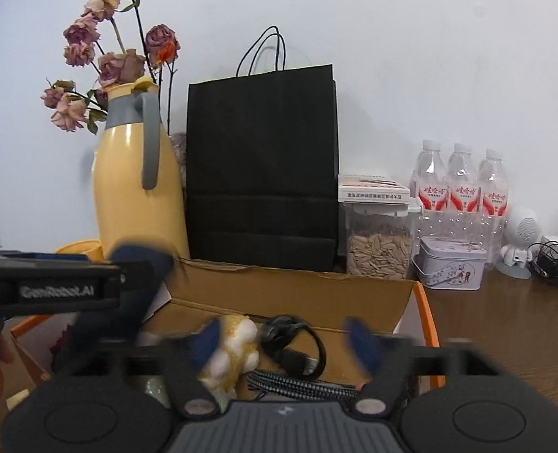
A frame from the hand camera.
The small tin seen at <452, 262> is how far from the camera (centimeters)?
It's roughly 37.4 centimeters from the lens.

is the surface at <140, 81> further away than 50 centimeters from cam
No

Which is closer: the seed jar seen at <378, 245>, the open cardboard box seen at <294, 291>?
The open cardboard box is closest.

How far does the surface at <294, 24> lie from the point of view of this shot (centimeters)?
The depth is 47.0 centimeters.

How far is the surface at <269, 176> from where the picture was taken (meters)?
It's 0.446 meters away.

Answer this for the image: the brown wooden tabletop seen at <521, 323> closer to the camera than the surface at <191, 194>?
Yes

